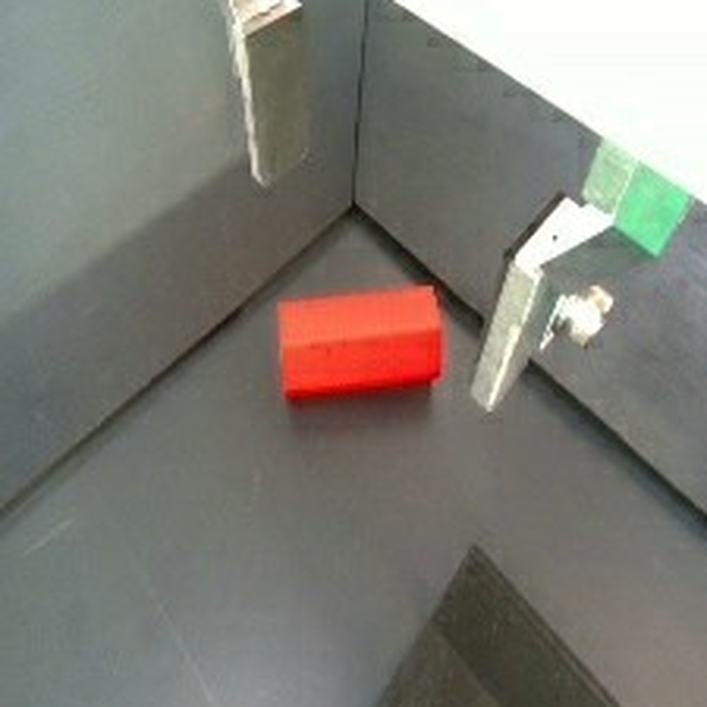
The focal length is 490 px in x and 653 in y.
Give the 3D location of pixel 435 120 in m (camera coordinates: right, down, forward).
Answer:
(0.062, -0.133, 0.375)

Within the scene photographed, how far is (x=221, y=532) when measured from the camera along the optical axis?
0.29 m

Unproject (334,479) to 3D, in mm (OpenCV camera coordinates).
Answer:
(-12, 59, 307)

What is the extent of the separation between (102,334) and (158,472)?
2.99 inches

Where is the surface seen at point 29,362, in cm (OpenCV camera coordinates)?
(-19.5, 0.4, 28.9)

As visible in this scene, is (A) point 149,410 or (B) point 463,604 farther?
(A) point 149,410

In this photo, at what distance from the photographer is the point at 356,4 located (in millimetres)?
399

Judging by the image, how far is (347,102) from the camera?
1.314 ft

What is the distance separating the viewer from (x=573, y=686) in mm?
226

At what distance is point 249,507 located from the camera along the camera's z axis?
298 millimetres

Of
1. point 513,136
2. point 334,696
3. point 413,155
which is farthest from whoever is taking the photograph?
point 413,155

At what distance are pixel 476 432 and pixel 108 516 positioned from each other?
233 mm

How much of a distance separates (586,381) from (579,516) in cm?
6.6

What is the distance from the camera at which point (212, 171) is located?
0.34 m

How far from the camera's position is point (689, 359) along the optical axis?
0.29 meters

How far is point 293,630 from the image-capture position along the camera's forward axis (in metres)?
0.27

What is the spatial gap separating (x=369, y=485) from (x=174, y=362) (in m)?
0.15

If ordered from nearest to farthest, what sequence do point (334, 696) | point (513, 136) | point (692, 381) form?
1. point (334, 696)
2. point (692, 381)
3. point (513, 136)

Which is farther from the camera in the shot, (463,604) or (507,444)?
(507,444)

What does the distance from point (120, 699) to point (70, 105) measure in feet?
0.84

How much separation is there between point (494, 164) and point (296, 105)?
234 millimetres

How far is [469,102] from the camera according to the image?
0.36 m

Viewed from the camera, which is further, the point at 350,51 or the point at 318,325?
the point at 350,51
